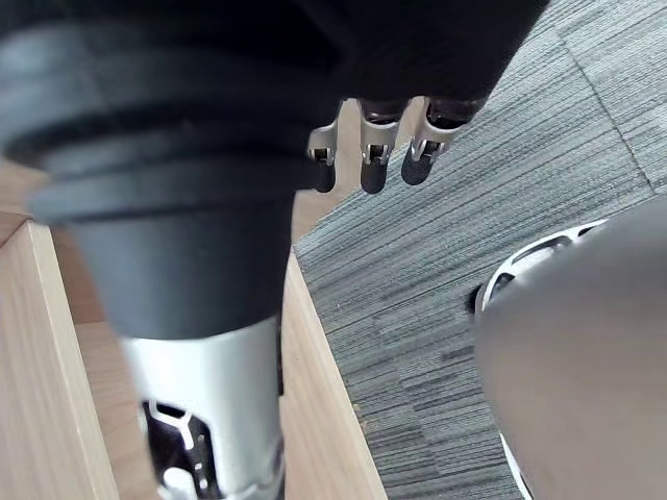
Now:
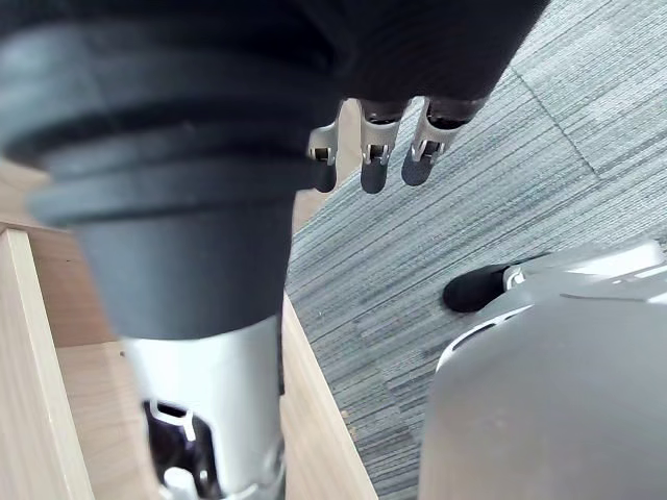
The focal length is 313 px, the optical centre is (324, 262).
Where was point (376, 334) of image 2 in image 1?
[396, 332]
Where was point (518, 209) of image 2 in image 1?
[561, 217]
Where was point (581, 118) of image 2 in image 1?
[643, 123]
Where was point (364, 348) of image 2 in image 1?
[381, 345]
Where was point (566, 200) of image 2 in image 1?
[615, 212]
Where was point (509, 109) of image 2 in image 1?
[565, 105]
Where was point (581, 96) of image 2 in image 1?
[646, 98]
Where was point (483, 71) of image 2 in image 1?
on the gripper
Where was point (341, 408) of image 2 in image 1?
[353, 401]
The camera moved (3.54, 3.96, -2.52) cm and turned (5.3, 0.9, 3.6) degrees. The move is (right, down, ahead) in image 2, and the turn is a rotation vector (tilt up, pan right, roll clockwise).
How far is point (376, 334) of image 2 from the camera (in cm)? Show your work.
Match in image 1: (396, 332)
Lens distortion: small
With the camera's turn undone = (396, 332) rotated by (-5.3, -0.9, -3.6) degrees = (398, 358)
Parallax in y = 358 − 334 = 24 px
Pixels from centre = 358 − 262 = 96 px
Depth = (focal length × move down − pixels from centre × move ahead) / parallax = (313 × 3.96 − 96 × (-2.52)) / 24 = (1239.48 − (-241.92)) / 24 = 1481.4 / 24 = 61.7 cm
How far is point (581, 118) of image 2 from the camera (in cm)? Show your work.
Match in image 1: (643, 123)
Lens distortion: too large to triangulate
Depth by eye ≈ 48.1 cm
